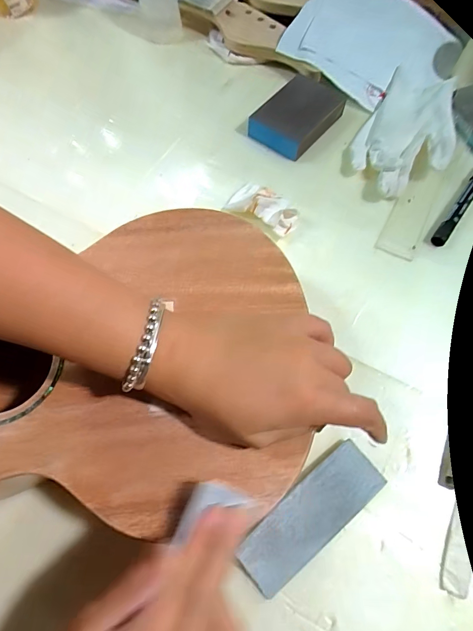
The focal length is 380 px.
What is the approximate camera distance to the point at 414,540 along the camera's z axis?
0.928ft

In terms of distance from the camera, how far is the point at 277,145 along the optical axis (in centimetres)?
43.3

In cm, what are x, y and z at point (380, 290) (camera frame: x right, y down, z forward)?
(14.0, -2.5, 36.8)

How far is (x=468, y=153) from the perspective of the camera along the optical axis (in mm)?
423

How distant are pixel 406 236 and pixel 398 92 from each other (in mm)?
199

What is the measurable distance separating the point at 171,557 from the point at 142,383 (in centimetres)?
9.2

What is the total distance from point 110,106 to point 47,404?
0.494m

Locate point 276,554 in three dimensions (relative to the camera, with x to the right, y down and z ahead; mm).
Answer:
(29, 173, 275)

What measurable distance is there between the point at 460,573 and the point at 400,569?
0.041 meters

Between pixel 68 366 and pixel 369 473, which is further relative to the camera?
pixel 369 473

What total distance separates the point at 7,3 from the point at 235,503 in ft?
2.376

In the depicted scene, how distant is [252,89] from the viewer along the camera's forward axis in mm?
476

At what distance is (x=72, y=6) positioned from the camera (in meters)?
0.566

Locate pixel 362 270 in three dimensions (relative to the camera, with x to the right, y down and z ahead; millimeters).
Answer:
(125, -45, 376)

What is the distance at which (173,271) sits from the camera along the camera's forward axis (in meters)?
0.285

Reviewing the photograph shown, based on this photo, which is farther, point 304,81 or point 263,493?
point 304,81

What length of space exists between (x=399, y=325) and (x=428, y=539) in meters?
0.171

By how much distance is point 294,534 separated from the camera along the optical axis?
0.280 meters

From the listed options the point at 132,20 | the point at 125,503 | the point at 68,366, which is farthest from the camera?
the point at 132,20

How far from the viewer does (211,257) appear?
28.9 cm

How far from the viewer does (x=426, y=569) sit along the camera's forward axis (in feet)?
0.904

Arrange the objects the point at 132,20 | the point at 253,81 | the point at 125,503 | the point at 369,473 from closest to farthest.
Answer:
the point at 125,503 → the point at 369,473 → the point at 253,81 → the point at 132,20

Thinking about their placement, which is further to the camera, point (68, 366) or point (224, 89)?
point (224, 89)
